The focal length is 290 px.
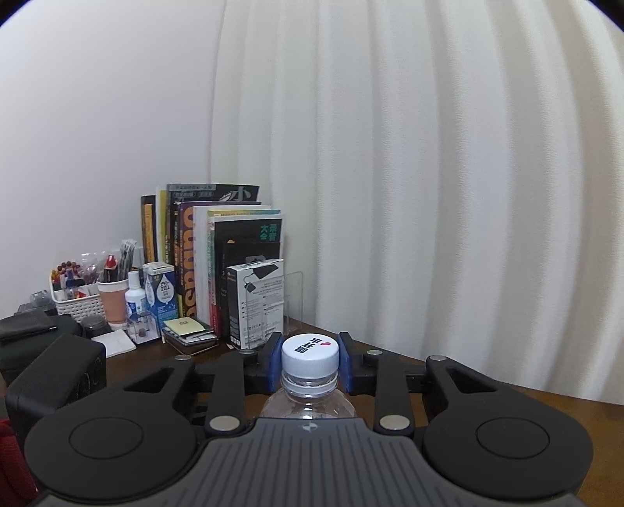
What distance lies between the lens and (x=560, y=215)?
1.002 ft

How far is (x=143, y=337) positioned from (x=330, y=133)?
0.514 meters

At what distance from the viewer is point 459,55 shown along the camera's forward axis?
1.149 ft

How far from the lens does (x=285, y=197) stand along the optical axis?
604 millimetres

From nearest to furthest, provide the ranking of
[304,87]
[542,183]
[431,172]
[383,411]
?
[383,411]
[542,183]
[431,172]
[304,87]

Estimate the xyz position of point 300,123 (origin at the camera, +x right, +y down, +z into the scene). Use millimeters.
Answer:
(-31, -301, 566)

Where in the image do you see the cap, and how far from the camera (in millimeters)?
(311,353), 114 millimeters

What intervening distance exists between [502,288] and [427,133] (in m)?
0.278

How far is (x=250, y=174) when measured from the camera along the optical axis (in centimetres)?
67.1

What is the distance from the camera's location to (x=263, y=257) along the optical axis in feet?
1.617

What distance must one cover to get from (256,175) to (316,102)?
0.731 ft

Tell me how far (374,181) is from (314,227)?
0.501 feet

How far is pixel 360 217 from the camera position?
52.3 cm

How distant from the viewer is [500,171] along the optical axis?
363 millimetres

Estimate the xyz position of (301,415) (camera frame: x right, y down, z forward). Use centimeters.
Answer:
(-0.6, 6.5, 11.8)

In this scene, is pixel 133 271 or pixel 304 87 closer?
pixel 133 271

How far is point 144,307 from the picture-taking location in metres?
0.484
